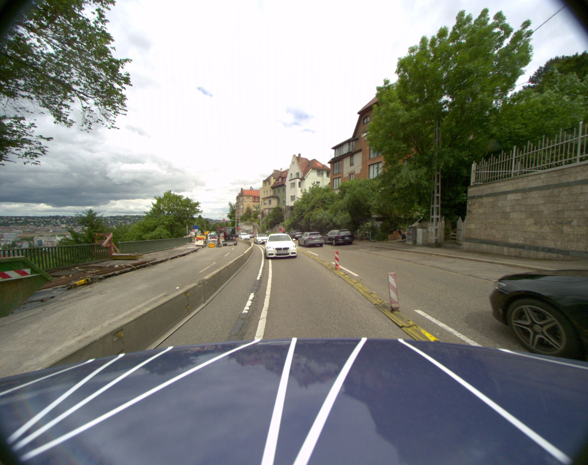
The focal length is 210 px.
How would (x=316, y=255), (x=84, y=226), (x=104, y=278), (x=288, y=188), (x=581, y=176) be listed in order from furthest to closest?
(x=288, y=188)
(x=84, y=226)
(x=316, y=255)
(x=104, y=278)
(x=581, y=176)

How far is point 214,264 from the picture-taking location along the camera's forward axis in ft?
37.5

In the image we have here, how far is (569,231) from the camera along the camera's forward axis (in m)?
6.62

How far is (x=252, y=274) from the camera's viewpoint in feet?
27.5

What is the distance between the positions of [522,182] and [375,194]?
16.1 meters

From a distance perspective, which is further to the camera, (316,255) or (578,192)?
(316,255)

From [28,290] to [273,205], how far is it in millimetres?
63302

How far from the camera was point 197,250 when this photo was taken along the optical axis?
22036mm

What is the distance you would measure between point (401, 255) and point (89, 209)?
40.8 metres

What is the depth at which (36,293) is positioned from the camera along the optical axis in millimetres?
4756

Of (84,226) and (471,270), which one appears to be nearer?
(471,270)

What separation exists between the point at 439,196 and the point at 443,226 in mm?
1834

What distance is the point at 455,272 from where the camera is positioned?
7169mm

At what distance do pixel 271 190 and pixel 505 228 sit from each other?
67.8m

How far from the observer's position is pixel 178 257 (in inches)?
625

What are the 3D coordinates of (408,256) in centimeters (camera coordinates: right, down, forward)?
(606, 118, 1105)

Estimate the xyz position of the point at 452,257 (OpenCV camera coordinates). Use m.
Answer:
(7.35, 1.04, 9.66)

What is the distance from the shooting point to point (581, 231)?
249 inches

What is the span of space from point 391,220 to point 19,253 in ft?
74.9

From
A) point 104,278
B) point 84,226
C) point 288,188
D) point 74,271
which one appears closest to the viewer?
point 104,278

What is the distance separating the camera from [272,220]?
5873 cm

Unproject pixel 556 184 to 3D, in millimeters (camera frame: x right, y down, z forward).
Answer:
(8815, -1687, 6969)
